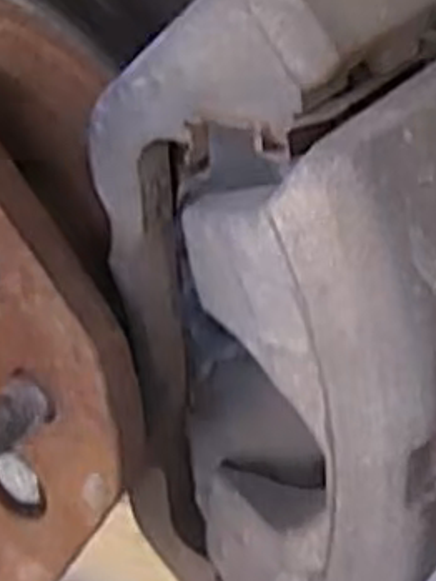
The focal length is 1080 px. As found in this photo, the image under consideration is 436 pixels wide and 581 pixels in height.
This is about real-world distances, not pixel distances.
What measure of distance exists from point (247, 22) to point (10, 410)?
98 millimetres

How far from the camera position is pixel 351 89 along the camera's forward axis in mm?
214

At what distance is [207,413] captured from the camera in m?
0.265

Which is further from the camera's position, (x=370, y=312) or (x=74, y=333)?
(x=74, y=333)

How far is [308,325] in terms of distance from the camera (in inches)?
8.08

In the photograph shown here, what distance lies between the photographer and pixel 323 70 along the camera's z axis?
0.198 meters

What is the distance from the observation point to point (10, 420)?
0.235 m

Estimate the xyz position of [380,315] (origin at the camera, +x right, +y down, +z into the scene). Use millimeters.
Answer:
(31, 5, 203)

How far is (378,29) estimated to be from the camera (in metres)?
0.206

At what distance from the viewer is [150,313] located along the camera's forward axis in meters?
0.250

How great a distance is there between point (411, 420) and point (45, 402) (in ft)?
0.268

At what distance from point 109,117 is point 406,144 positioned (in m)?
0.068

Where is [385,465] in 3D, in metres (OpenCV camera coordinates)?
(0.034, 0.035, 0.217)

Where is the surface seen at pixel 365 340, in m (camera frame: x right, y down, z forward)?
(0.028, 0.009, 0.205)

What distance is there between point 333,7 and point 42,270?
81 millimetres

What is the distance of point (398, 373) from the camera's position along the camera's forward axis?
20.9 cm

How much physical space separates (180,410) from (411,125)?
0.320 feet

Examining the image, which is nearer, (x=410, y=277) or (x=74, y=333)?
(x=410, y=277)

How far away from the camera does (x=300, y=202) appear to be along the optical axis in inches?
7.71

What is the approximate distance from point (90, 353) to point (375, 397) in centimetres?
6.0
